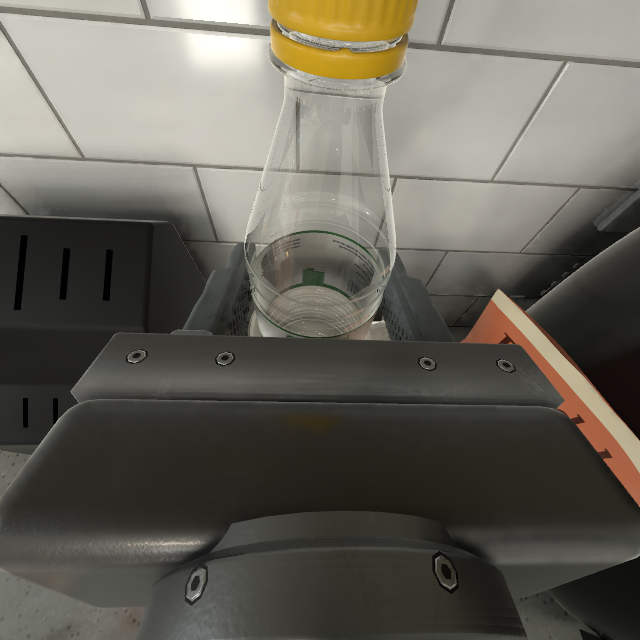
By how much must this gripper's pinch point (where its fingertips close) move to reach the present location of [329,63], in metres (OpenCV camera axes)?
(0.004, -0.021, -0.101)

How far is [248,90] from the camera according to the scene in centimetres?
17.5

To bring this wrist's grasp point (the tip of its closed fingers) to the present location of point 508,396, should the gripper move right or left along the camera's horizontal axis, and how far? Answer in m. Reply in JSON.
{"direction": "right", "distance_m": 0.046}

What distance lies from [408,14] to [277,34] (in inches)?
1.05

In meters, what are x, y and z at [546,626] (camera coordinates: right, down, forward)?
(0.208, 0.282, 0.270)

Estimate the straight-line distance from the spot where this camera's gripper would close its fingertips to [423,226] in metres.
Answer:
0.15

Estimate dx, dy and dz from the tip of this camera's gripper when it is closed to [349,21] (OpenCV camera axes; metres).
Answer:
(0.007, -0.024, -0.107)

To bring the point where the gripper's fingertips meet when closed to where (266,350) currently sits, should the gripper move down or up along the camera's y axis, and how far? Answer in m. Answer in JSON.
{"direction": "down", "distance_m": 0.039}

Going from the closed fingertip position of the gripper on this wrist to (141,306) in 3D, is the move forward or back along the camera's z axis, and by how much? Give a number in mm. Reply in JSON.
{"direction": "forward", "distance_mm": 19}

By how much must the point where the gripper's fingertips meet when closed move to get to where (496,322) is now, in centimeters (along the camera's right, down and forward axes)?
(11.8, 3.3, 3.2)

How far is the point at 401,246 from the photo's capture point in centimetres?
28.9

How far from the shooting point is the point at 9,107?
0.18 meters

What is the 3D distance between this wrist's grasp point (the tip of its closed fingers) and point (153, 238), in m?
0.11

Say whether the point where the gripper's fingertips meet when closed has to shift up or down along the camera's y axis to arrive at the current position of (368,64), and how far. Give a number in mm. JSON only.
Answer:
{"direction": "up", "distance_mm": 21}

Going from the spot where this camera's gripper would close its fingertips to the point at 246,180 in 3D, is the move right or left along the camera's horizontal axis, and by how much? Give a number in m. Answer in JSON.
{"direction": "left", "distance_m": 0.055}

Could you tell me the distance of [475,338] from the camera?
21.3cm

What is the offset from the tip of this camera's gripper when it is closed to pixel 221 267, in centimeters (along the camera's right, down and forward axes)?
(-10.2, -2.4, 15.0)

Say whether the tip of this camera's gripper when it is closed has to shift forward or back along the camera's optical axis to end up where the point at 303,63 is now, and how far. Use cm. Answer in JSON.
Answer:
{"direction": "back", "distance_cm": 10.0}
